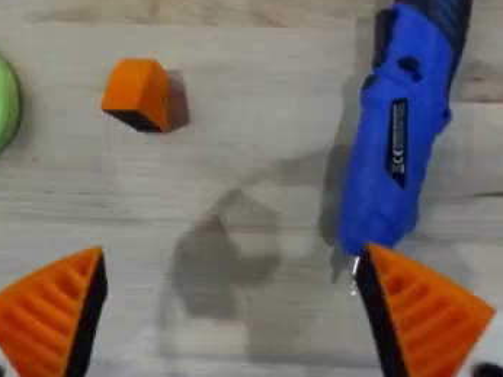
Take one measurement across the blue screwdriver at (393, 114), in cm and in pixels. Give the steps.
True span ~ 5.0 cm
Edge pixels: (362, 108), (444, 125)
Apparent span = sqrt((444 - 362)**2 + (125 - 108)**2) = 84 px
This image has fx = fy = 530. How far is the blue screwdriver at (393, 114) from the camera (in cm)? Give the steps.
Depth = focal length * true span / apparent span = 530 * 5.0 / 84 = 31.5 cm
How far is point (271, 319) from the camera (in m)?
0.362
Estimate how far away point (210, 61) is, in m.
0.355
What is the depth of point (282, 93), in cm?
35.2
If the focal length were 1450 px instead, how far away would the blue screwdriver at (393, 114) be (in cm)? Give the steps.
Depth = focal length * true span / apparent span = 1450 * 5.0 / 84 = 86.3 cm
